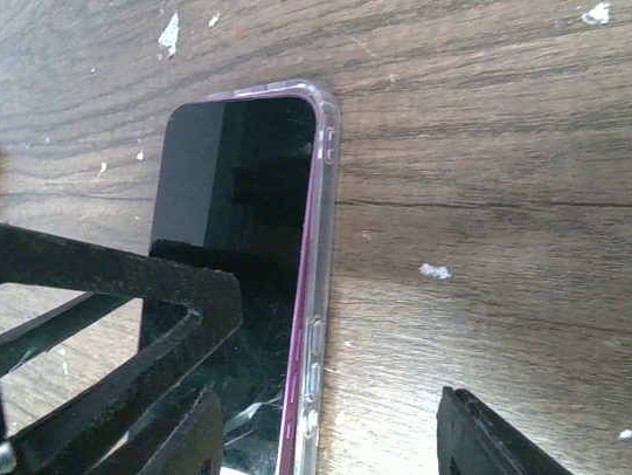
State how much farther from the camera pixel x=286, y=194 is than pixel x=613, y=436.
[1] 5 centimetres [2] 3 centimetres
1
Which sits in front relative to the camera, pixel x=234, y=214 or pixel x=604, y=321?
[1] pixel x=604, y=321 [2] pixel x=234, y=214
1
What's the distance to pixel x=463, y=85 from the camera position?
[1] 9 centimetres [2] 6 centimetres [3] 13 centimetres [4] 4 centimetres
3
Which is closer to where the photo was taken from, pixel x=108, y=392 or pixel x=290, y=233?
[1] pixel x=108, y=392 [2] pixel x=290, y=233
1
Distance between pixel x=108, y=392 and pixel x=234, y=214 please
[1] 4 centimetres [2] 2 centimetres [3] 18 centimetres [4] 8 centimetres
4
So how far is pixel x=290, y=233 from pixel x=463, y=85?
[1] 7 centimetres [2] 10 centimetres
1
